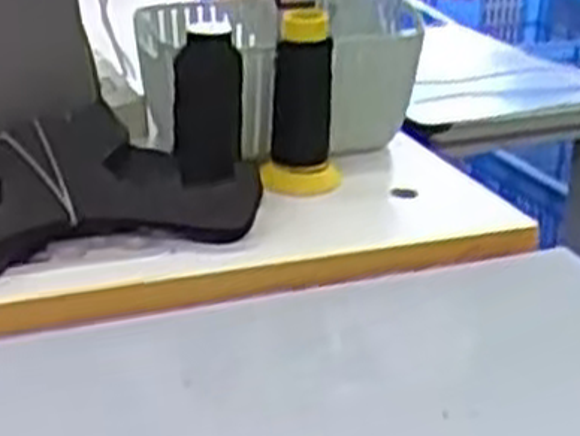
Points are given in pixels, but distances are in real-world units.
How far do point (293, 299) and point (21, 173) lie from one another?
0.623ft

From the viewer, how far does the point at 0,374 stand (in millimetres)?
676

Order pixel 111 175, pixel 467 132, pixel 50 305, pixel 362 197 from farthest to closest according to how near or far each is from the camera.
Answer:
pixel 467 132 → pixel 362 197 → pixel 111 175 → pixel 50 305

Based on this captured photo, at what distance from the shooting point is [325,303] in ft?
2.46

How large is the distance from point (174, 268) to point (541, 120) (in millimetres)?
594

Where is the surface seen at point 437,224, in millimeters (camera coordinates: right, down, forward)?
(102, 5, 821)

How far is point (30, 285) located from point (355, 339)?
0.21 metres

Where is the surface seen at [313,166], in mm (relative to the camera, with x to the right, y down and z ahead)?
(17, -38, 866)

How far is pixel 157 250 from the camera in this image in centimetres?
74.7

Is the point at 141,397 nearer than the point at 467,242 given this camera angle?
Yes

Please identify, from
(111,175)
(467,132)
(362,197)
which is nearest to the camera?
(111,175)

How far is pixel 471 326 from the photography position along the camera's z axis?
2.561 ft

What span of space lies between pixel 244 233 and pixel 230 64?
11.4 cm

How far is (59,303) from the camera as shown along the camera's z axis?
679 millimetres

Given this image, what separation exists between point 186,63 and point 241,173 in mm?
87

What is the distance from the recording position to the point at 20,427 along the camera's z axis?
68.8 centimetres

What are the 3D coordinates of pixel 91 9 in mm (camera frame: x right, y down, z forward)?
(-179, -188, 1044)

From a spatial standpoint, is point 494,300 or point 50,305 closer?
point 50,305

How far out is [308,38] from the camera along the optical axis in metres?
0.84

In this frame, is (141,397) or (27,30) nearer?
(141,397)

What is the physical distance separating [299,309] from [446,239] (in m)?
0.13

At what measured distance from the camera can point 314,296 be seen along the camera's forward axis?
74.7 centimetres

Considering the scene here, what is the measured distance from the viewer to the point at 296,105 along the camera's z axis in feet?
2.84
